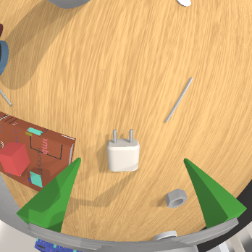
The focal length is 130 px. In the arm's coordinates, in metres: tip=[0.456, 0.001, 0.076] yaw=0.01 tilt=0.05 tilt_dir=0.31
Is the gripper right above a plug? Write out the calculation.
Plug: pixel (123, 153)
Spot straight below the gripper: (131, 148)
Offset right in the picture ≈ -0.009 m
Offset up in the picture ≈ -0.006 m
Picture right, in the arm's axes = (cos(yaw), sin(yaw)) = (cos(0.01), sin(0.01)) = (1.000, 0.010)
Picture up, in the arm's axes = (-sin(yaw), cos(yaw)) = (-0.010, 1.000)
Move = offset right · picture right + offset up · picture up = -0.009 · (1.000, 0.010) + (-0.006) · (-0.010, 1.000) = (-0.009, -0.006) m
Target = tip + move = (0.456, 0.001) + (-0.009, -0.006) = (0.447, -0.005) m
Distance to move = √((-0.009)² + (-0.006)²) = 0.011 m
Lined up (within 0.02 m)? 0.011 < 0.02, so yes
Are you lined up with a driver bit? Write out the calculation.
Driver bit: pixel (179, 99)
Spot straight below the gripper: (131, 148)
Offset right in the picture ≈ 0.060 m
Offset up in the picture ≈ 0.054 m
Picture right, in the arm's axes = (cos(yaw), sin(yaw)) = (cos(0.01), sin(0.01)) = (1.000, 0.010)
Picture up, in the arm's axes = (-sin(yaw), cos(yaw)) = (-0.010, 1.000)
Move = offset right · picture right + offset up · picture up = 0.060 · (1.000, 0.010) + 0.054 · (-0.010, 1.000) = (0.059, 0.055) m
Target = tip + move = (0.456, 0.001) + (0.059, 0.055) = (0.515, 0.056) m
Distance to move = √(0.059² + 0.055²) = 0.081 m
Lined up (within 0.02 m)? 0.081 ≥ 0.02, so no
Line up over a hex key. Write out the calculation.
Hex key: pixel (2, 94)
Spot straight below the gripper: (131, 148)
Offset right in the picture ≈ -0.192 m
Offset up in the picture ≈ 0.076 m
Picture right, in the arm's axes = (cos(yaw), sin(yaw)) = (cos(0.01), sin(0.01)) = (1.000, 0.010)
Picture up, in the arm's axes = (-sin(yaw), cos(yaw)) = (-0.010, 1.000)
Move = offset right · picture right + offset up · picture up = -0.192 · (1.000, 0.010) + 0.076 · (-0.010, 1.000) = (-0.193, 0.074) m
Target = tip + move = (0.456, 0.001) + (-0.193, 0.074) = (0.263, 0.075) m
Distance to move = √((-0.193)² + 0.074²) = 0.207 m
Lined up to begin with (within 0.02 m)? 0.207 ≥ 0.02, so no
